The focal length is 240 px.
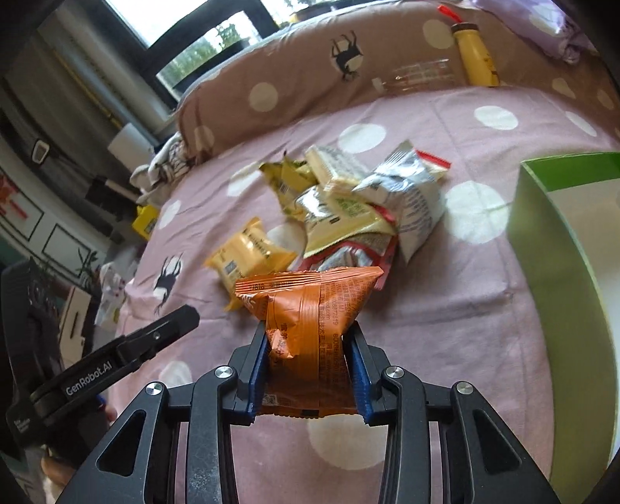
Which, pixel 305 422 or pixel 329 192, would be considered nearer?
pixel 305 422

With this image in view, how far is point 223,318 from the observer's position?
23.1cm

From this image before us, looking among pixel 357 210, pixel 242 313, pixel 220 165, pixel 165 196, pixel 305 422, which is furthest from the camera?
pixel 165 196

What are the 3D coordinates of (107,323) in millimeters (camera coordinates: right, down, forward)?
(-760, 254, 629)

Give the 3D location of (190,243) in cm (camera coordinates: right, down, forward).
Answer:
(-18.1, -1.4, 33.4)

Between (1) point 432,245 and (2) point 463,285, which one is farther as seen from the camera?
(1) point 432,245

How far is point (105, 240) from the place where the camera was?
164.4 cm

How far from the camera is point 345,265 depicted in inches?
6.99

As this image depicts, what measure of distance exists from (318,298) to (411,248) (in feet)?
0.31

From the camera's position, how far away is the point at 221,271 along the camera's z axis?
230mm

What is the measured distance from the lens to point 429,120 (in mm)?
262

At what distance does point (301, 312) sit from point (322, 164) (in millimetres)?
157

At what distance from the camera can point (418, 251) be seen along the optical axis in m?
0.18

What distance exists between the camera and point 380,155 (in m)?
0.26

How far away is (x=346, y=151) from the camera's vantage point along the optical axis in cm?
29.0

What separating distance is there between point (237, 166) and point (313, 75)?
0.24 m

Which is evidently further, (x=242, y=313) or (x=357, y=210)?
(x=242, y=313)

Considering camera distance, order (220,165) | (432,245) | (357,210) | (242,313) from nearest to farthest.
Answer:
(432,245) → (357,210) → (242,313) → (220,165)

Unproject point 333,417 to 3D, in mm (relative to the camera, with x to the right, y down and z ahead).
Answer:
(17, 112, 136)

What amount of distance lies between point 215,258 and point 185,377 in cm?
13.7

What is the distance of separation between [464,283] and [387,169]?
10.3 centimetres

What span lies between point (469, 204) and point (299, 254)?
0.17 meters

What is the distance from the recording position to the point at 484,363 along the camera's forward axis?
0.367 feet
